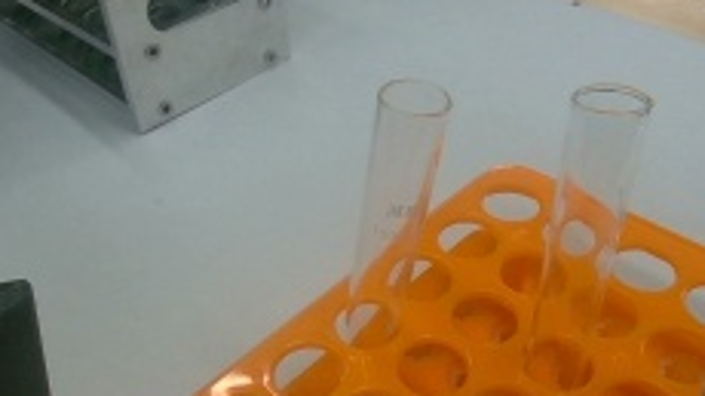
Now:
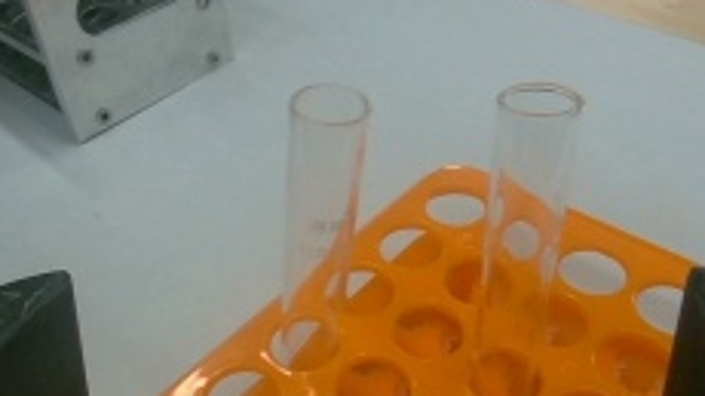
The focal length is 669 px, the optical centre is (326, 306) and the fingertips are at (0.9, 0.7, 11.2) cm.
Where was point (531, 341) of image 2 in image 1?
[584, 331]
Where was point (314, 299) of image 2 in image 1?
[379, 282]
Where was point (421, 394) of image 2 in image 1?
[477, 375]
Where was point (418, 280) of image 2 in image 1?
[475, 271]
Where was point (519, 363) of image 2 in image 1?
[572, 351]
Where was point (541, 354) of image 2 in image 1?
[593, 344]
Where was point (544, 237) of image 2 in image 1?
[601, 236]
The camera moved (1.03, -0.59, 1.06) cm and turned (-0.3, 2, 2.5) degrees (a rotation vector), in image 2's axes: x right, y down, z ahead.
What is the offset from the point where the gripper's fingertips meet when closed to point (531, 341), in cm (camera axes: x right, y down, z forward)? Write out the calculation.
Same point in image 1: (584, 331)
Lens distortion: small
Without the rotation = (584, 331) rotated by (0.3, -2, -2.5) degrees = (558, 317)
Disparity in x = 558 − 531 = 27 px
Pixels from centre = 558 − 326 = 232 px
Depth = (focal length × move right − pixels from centre × move ahead) ÷ disparity = (669 × 1.03 − 232 × 1.06) ÷ 27 = (689.07 − 245.92) ÷ 27 = 443.15 ÷ 27 = 16.4 cm
Right of the camera = (x − centre x) × depth ÷ focal length = (531 − 326) × 16.4 ÷ 669 = 5.0 cm
Down from the camera = (y − centre y) × depth ÷ focal length = (341 − 306) × 16.4 ÷ 669 = 0.9 cm
From the fingertips = (right, down, depth) − fingertips = (5.0, 0.9, 16.4) − (0.9, 0.7, 11.2) = (4.1, 0.2, 5.2) cm
Is that point where the fingertips would close? no
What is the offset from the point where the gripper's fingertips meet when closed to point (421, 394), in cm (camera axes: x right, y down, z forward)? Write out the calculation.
Same point in image 1: (477, 375)
Lens distortion: small
Without the rotation = (477, 375) rotated by (0.3, -2, -2.5) degrees = (455, 365)
Disparity in x = 455 − 421 = 34 px
Pixels from centre = 455 − 326 = 129 px
Depth = (focal length × move right − pixels from centre × move ahead) ÷ disparity = (669 × 1.03 − 129 × 1.06) ÷ 34 = (689.07 − 136.74) ÷ 34 = 552.33 ÷ 34 = 16.2 cm
Right of the camera = (x − centre x) × depth ÷ focal length = (421 − 326) × 16.2 ÷ 669 = 2.3 cm
Down from the camera = (y − centre y) × depth ÷ focal length = (394 − 306) × 16.2 ÷ 669 = 2.1 cm
From the fingertips = (right, down, depth) − fingertips = (2.3, 2.1, 16.2) − (0.9, 0.7, 11.2) = (1.4, 1.4, 5.0) cm
Is that point where the fingertips would close? no
